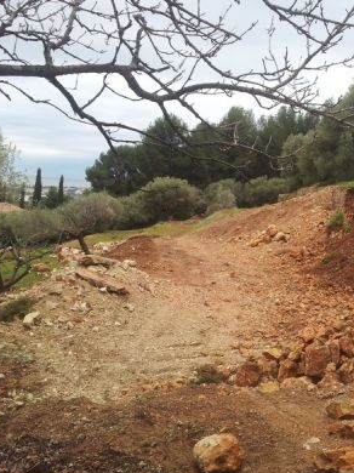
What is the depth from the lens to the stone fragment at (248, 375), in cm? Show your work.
Edges: (234, 374), (262, 374)
Real size across the view ~ 29.7 cm
Size in the image = 262 - 234 = 28 px
Focal length ~ 560 px
Distance from the camera = focal length * real size / size in the image = 560 * 29.7 / 28 = 594.0 cm
